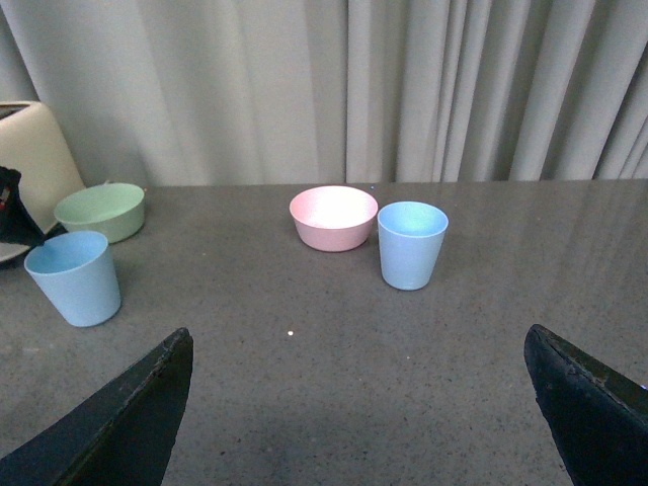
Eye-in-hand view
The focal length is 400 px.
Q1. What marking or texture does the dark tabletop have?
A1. Fine pale specks

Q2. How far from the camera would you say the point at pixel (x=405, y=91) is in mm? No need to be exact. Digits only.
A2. 640

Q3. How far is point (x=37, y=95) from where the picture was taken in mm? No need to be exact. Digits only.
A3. 649

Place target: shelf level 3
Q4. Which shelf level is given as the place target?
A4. Shelf level 3

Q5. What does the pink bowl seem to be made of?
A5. It seems to be made of smooth plastic.

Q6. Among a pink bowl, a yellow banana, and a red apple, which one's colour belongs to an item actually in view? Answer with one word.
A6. Pink

